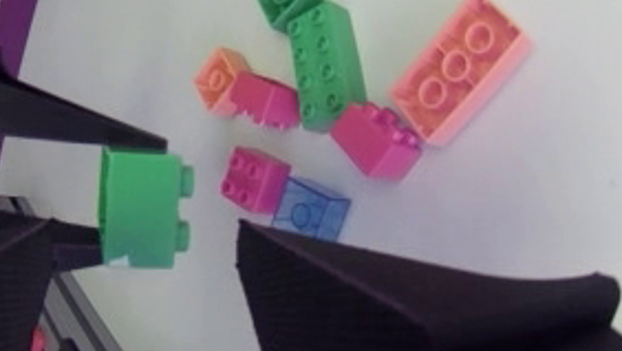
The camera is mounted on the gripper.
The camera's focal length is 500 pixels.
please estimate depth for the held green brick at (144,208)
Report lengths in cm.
14.2 centimetres
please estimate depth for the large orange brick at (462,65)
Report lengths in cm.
21.0 centimetres
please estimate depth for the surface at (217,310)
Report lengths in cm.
32.2 centimetres
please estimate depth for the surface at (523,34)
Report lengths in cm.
18.6 centimetres
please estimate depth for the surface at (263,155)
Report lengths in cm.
29.1 centimetres
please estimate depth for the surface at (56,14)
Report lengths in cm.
56.4 centimetres
